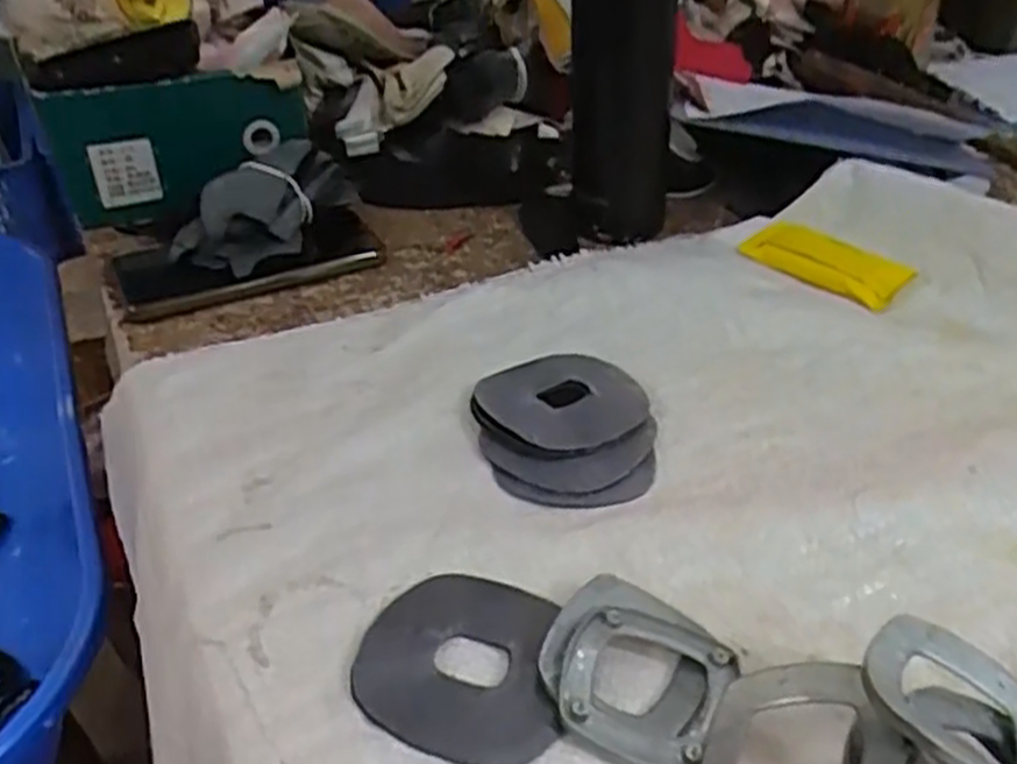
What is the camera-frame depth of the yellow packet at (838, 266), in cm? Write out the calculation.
Edge pixels: (753, 234), (897, 291)
True size across the line of sight ~ 9.6 cm
Apparent size = sqrt((897 - 753)**2 + (291 - 234)**2) = 155 px
Focal length ~ 900 px
Depth = focal length * true size / apparent size = 900 * 9.6 / 155 = 55.7 cm
